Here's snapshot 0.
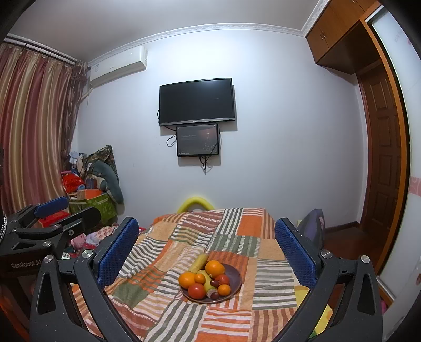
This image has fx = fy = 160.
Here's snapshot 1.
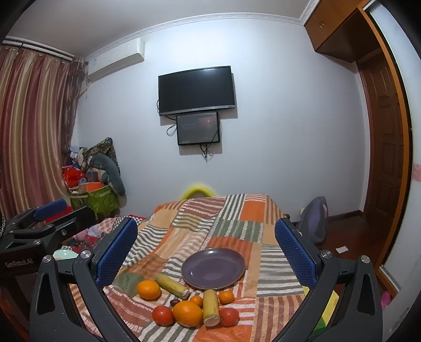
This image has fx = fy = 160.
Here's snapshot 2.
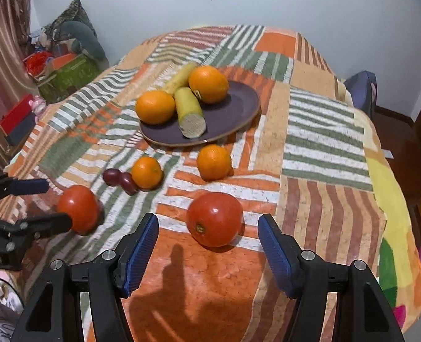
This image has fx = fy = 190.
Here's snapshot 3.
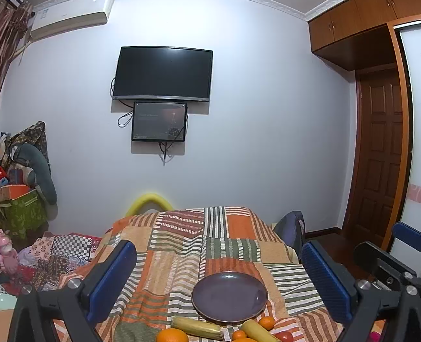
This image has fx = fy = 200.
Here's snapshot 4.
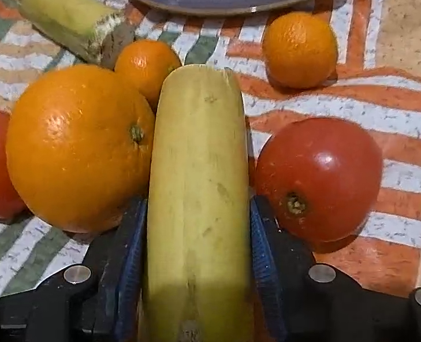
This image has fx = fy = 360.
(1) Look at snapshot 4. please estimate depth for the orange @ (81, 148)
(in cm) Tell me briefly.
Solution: 11 cm or so.
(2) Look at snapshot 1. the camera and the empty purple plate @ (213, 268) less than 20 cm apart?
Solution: No.
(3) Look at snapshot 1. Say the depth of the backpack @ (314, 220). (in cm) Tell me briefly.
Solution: About 122 cm from the camera.
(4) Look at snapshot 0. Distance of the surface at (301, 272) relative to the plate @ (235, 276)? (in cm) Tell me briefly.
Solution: Roughly 45 cm in a straight line.
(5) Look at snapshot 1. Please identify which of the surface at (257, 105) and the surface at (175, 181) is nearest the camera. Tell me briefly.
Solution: The surface at (257, 105) is closer to the camera.
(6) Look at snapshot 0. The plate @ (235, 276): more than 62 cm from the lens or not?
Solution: No.
